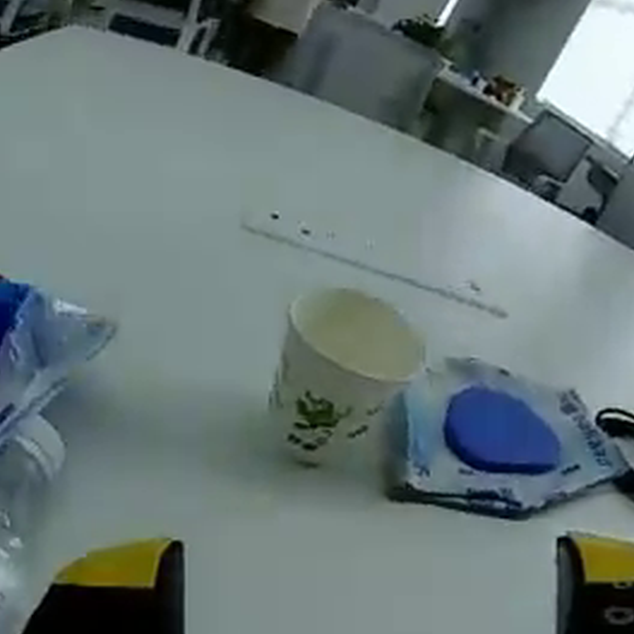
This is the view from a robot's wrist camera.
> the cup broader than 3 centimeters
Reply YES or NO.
YES
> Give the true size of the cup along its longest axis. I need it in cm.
8.7 centimeters
